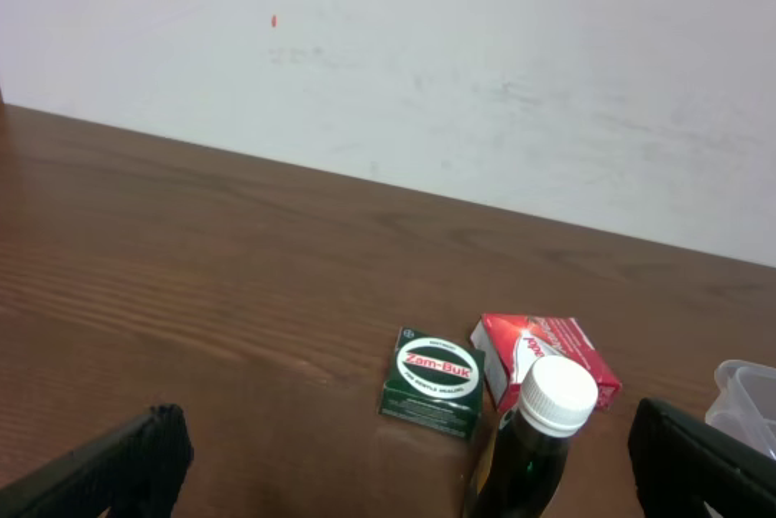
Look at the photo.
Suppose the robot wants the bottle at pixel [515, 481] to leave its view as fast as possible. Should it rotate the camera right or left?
left
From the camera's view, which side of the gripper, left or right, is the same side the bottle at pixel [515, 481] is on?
right
